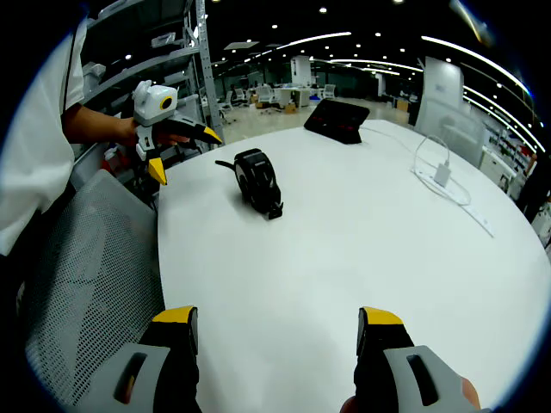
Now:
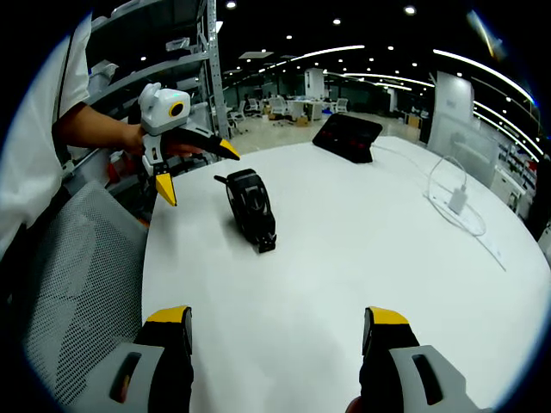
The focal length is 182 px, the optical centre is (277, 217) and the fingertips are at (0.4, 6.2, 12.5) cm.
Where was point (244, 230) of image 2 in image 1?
[254, 201]
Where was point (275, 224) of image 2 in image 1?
[280, 194]
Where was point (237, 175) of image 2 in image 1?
[245, 153]
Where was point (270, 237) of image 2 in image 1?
[277, 205]
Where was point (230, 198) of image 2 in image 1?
[238, 175]
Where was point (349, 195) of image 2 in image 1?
[342, 171]
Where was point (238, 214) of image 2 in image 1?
[247, 188]
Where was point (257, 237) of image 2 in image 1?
[266, 205]
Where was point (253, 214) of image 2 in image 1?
[262, 186]
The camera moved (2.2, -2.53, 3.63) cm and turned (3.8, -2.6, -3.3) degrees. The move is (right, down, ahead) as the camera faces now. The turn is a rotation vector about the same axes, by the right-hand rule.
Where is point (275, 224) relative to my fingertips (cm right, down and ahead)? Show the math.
In image 1: (280, 194)
Lens distortion: small
Without the rotation = (280, 194) rotated by (-3.8, 2.6, 3.3) degrees = (289, 207)
Parallax in y = 207 - 224 = -17 px
Pixels from centre = 207 - 217 = -10 px
Depth = (focal length · move down - pixels from centre · move ahead) / parallax = (182 · (-2.53) - (-10) · 3.63) / (-17) = (-460.46 - (-36.3)) / (-17) = -424.16 / (-17) = 25.0 cm
Right of the camera = (x - centre x) · depth / focal length = (275 - 277) · 25.0 / 182 = -0.3 cm
Down from the camera = (y - centre y) · depth / focal length = (224 - 217) · 25.0 / 182 = 1.0 cm
Offset = (right, down, depth) - fingertips = (-0.3, 1.0, 25.0) - (0.4, 6.2, 12.5) = (-0.7, -5.2, 12.5) cm
Would closing now pinch that exact spot? no
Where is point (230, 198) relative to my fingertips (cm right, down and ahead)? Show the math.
In image 1: (238, 175)
Lens distortion: small
Without the rotation = (238, 175) rotated by (-3.8, 2.6, 3.3) degrees = (249, 186)
Parallax in x = 249 - 230 = 19 px
Pixels from centre = 249 - 277 = -28 px
Depth = (focal length · move right - pixels from centre · move ahead) / parallax = (182 · 2.2 - (-28) · 3.63) / 19 = (400.4 - (-101.64)) / 19 = 502.04 / 19 = 26.4 cm
Right of the camera ≈ -7.1 cm
Down from the camera ≈ -2.9 cm
Offset = (right, down, depth) - fingertips = (-7.1, -2.9, 26.4) - (0.4, 6.2, 12.5) = (-7.5, -9.1, 13.9) cm
Would closing now pinch that exact spot? no
